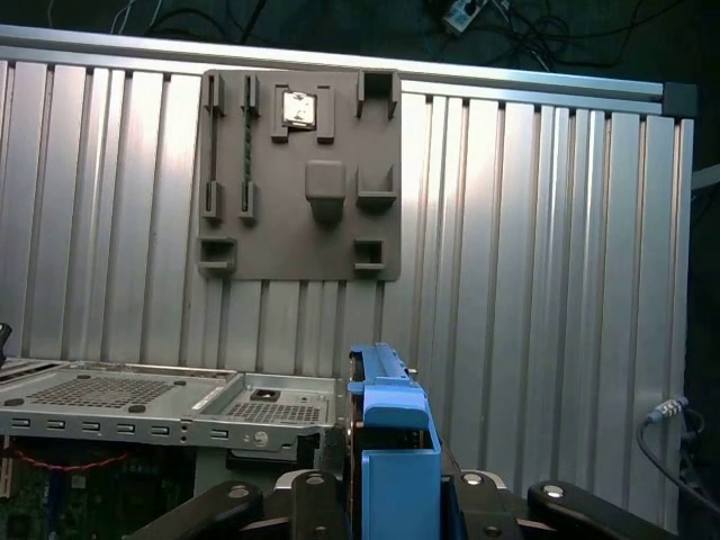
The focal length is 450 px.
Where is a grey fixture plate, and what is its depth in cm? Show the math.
Position in the image: (294, 207)
Edges: (298, 72), (298, 279)
Size in pixels = 279 − 72 = 207 px
Physical size ≈ 21.5 cm
Depth = focal length × physical size ÷ size in pixels = 450 × 21.5 ÷ 207 = 46.7 cm
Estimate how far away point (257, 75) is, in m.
0.455
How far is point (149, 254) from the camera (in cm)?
45.9
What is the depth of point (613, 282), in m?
0.481
